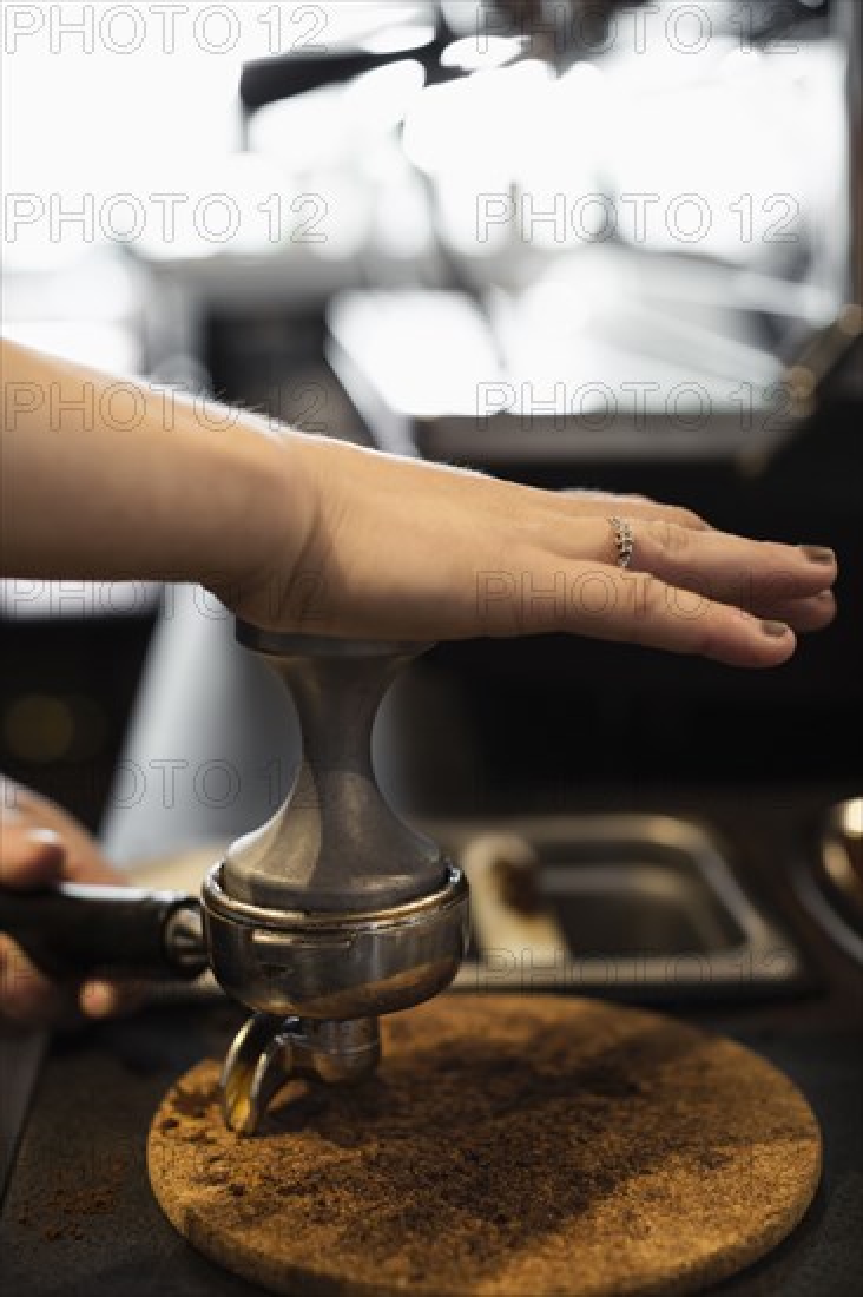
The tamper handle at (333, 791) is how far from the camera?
0.624 meters
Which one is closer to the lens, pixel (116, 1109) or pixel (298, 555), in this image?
pixel (298, 555)
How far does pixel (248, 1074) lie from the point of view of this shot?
0.645 meters
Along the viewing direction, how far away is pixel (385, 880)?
0.610 meters
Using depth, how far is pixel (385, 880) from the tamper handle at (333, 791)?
0.030 meters
